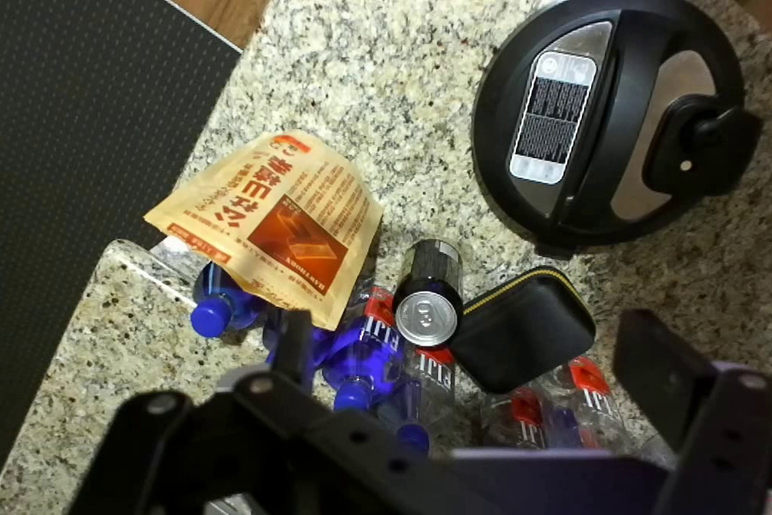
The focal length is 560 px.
width of the lid at (x=211, y=311) (centimeters): 3.1
the black case at (x=525, y=332)_width (centimeters): 14.3
distance camera to the lid at (x=211, y=311) (centimeters): 47.1
the black case at (x=525, y=332) distance from viewpoint (centimeters): 58.7
